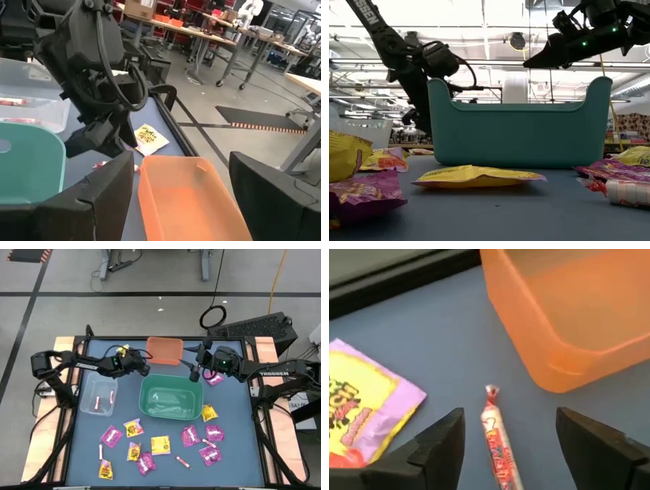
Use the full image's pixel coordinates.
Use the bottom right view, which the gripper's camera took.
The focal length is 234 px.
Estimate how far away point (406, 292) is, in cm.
19.3
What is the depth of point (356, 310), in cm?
18.1
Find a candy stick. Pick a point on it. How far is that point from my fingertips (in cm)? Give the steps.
Where the fingertips would meet: pixel (509, 421), depth: about 11.0 cm
Candy stick: pixel (500, 447), depth: about 13.2 cm
Ahead = object depth - fingertip depth = 13.2 - 11.0 = 2.2 cm
Right of the fingertips: about -0.3 cm
Down from the fingertips: about 1.9 cm
Straight-line distance = sqrt(ahead^2 + right^2 + down^2) = sqrt(2.2^2 + (-0.3)^2 + 1.9^2) = 2.9 cm
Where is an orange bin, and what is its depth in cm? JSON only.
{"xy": [601, 315], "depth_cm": 17.9}
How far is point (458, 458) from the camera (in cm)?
9.1
